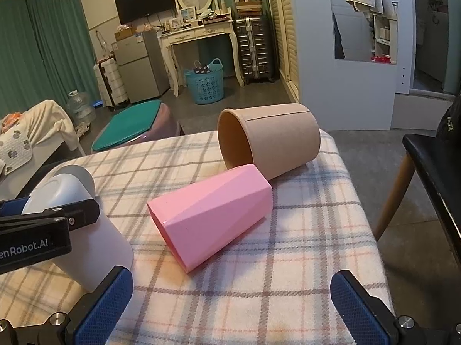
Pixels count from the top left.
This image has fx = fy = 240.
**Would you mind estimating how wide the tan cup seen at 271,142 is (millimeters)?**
approximately 74 millimeters

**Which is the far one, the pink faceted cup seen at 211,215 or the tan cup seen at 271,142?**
the tan cup

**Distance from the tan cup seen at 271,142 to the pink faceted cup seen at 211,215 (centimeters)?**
approximately 9.0 centimeters

